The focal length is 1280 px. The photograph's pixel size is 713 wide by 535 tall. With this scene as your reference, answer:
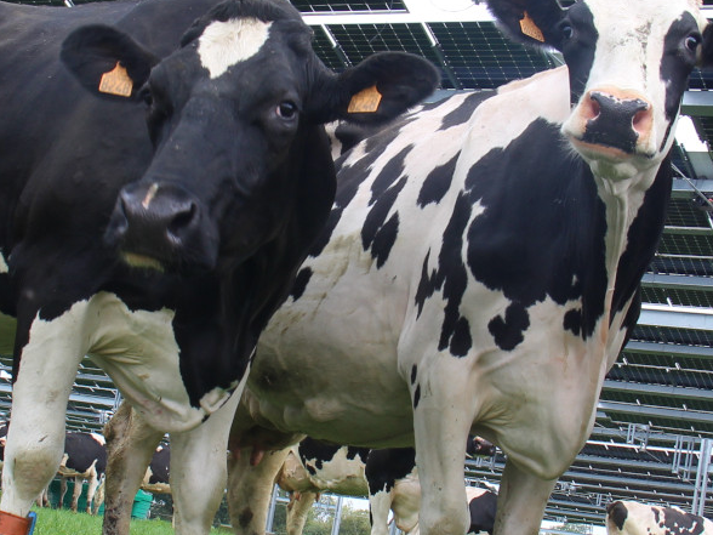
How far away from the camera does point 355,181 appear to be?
578 cm

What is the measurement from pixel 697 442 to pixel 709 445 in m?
2.68

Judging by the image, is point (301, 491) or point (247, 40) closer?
point (247, 40)

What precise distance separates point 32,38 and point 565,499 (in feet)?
126

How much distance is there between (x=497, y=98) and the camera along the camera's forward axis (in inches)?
209

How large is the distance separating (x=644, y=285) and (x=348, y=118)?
15253 mm

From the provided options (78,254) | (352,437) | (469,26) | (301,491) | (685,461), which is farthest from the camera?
(685,461)

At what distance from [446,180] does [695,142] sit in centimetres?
903

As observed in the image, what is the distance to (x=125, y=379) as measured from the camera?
4.05m

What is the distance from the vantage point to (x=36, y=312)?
3741mm

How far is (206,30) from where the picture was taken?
388 cm

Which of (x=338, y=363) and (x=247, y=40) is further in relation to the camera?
(x=338, y=363)

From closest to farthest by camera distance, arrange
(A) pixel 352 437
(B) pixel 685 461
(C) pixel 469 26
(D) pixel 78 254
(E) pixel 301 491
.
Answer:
(D) pixel 78 254, (A) pixel 352 437, (C) pixel 469 26, (E) pixel 301 491, (B) pixel 685 461

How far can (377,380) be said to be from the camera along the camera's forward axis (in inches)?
204

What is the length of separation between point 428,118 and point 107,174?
2564mm

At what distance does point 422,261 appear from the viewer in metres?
4.97

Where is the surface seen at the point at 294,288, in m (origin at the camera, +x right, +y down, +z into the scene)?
(-0.26, 0.09, 5.37)

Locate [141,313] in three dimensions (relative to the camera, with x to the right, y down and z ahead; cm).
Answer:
(-65, 14, 383)

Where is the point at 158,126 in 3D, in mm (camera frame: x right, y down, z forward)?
(-592, -421, 3809)

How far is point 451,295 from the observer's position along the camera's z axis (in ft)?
15.2

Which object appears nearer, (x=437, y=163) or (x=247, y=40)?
(x=247, y=40)

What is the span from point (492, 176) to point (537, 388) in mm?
822

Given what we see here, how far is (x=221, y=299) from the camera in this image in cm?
399
